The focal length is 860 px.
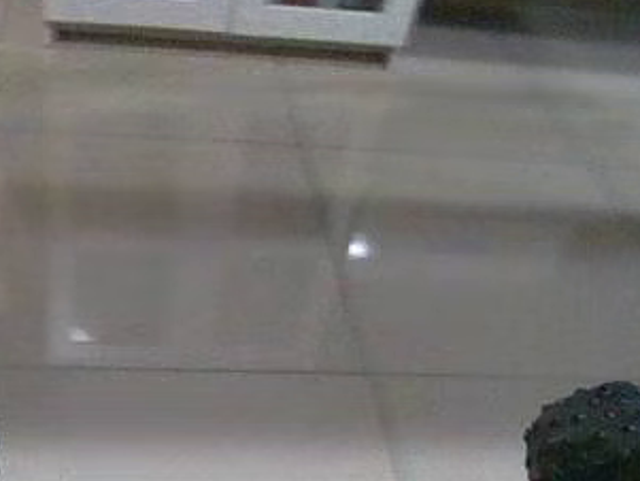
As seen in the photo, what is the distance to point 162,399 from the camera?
0.98m

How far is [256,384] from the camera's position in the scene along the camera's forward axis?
1.03 m

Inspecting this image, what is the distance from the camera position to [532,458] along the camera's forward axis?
104 millimetres

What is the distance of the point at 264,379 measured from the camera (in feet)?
3.39

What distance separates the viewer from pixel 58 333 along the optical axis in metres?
1.02

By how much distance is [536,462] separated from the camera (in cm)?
10.3

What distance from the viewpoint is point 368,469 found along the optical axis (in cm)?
96.6

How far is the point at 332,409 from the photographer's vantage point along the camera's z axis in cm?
102.2
